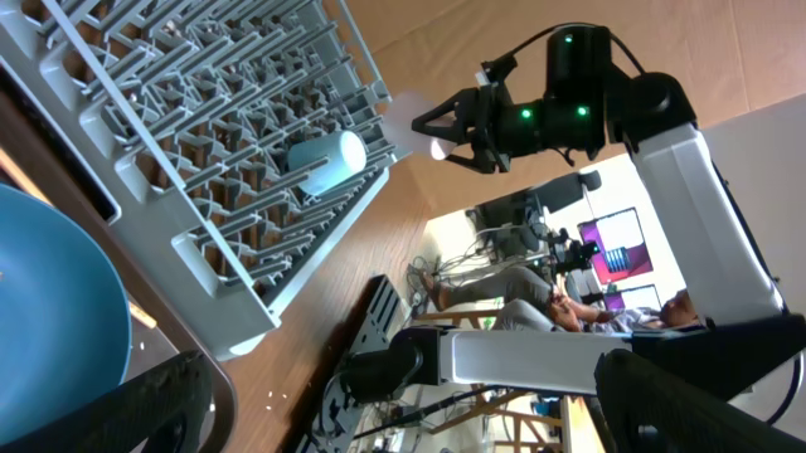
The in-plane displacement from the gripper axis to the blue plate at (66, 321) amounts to 24 cm to the left and 12 cm down.
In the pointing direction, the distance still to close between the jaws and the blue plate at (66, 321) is 16 cm.
